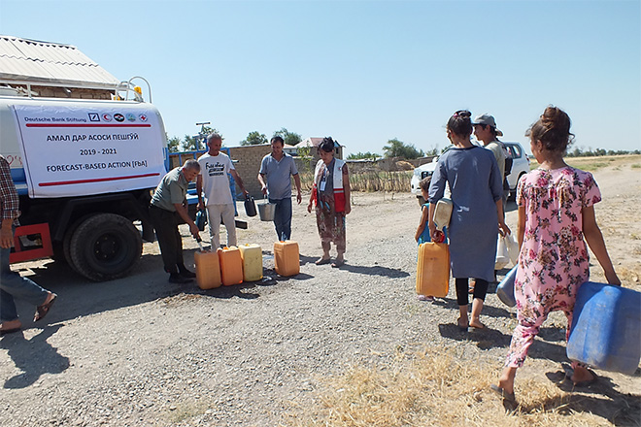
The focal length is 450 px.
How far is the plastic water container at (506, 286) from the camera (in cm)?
310.4
